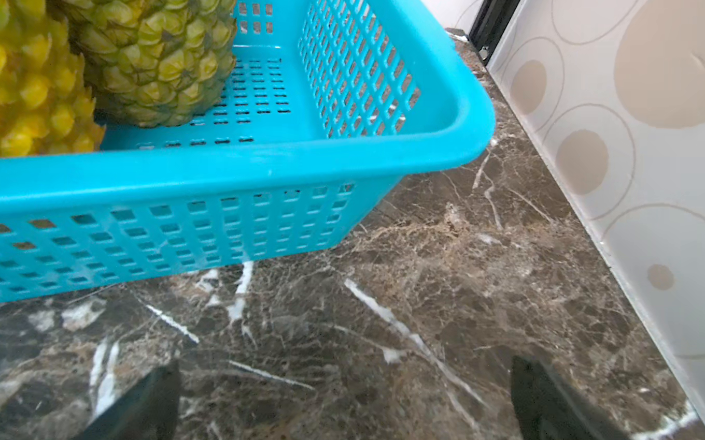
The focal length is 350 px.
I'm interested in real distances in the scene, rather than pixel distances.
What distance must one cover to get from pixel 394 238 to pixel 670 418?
0.535ft

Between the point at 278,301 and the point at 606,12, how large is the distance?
36.0 centimetres

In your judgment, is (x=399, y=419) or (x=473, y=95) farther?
(x=399, y=419)

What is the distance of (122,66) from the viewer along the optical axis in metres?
0.17

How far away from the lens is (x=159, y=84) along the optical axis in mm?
189

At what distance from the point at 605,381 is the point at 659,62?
22.9cm

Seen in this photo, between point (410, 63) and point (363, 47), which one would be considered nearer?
point (410, 63)

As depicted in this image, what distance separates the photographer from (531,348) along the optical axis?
0.20 metres

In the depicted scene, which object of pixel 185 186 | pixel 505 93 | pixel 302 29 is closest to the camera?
pixel 185 186

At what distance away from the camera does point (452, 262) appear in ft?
0.71

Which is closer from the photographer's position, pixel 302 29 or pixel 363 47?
pixel 363 47

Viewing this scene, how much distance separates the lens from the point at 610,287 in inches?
9.03

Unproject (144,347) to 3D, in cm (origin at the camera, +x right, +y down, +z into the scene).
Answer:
(-9.2, 5.2, 15.8)

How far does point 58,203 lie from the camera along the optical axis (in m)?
0.07

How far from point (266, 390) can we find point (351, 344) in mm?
43

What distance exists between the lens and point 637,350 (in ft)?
0.69

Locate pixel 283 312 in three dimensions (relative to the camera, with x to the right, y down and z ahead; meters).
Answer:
(-0.035, 0.043, 0.179)

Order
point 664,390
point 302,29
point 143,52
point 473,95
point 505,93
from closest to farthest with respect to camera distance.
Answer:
point 473,95, point 143,52, point 664,390, point 302,29, point 505,93

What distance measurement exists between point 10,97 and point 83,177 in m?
0.08

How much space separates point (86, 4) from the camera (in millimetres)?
150

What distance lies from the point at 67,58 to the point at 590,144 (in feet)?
1.28

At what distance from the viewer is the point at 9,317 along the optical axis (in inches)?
6.07

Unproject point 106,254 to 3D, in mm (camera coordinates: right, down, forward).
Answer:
(-93, 12, 131)
